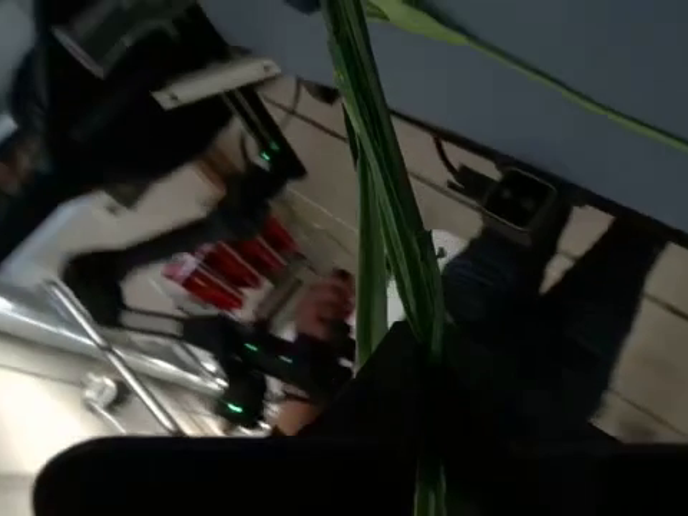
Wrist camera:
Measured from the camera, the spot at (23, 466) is 2693mm away.
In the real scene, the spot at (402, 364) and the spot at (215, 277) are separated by 5494mm, point to point.
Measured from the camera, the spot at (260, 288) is 5575mm away.
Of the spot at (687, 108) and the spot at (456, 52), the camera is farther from the spot at (456, 52).
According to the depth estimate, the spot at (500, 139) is 357mm from the camera.
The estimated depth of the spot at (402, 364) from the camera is 80mm.
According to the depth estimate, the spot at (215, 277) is 5378mm from the camera.
